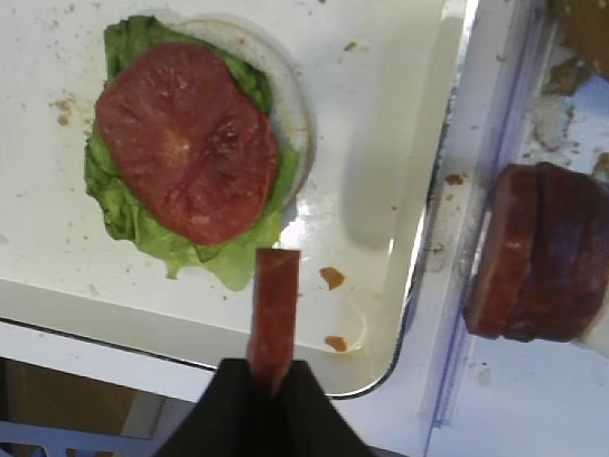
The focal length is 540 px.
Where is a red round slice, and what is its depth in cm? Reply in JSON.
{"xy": [191, 146], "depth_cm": 21.8}
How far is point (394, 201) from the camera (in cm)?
23.6
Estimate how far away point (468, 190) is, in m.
0.230
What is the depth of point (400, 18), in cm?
21.4
